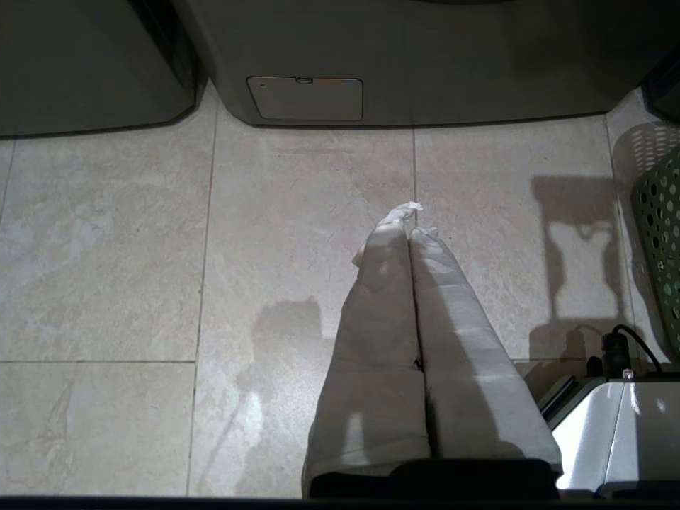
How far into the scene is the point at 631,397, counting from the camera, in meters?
Around 0.426 m.

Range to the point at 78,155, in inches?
Roughly 30.2 in.

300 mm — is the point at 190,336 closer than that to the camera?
nope

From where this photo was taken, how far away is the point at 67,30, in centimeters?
55.5 cm, roughly.

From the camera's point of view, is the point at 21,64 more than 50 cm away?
yep

